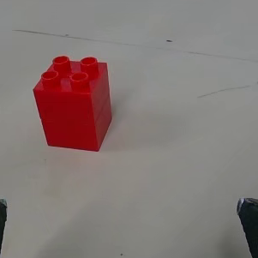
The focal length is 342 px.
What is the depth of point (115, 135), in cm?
18.4
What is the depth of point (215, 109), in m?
0.19
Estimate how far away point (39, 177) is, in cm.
16.9
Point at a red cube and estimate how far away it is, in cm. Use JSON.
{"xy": [73, 100], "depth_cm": 15.9}
